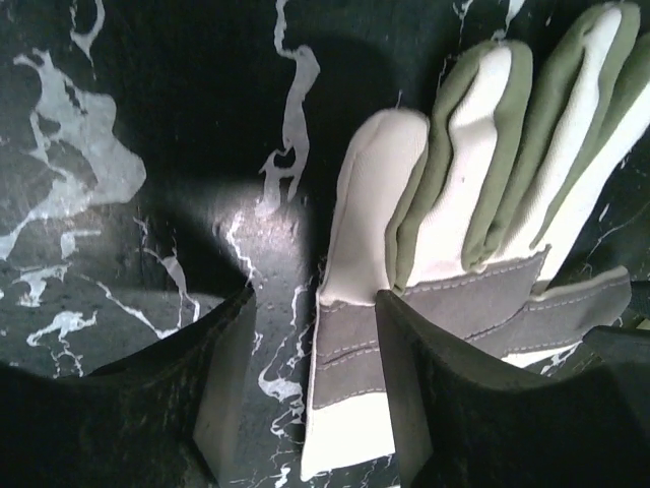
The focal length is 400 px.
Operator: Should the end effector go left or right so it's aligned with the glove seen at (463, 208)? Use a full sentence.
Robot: To center on the glove seen at (463, 208), the arm must translate right.
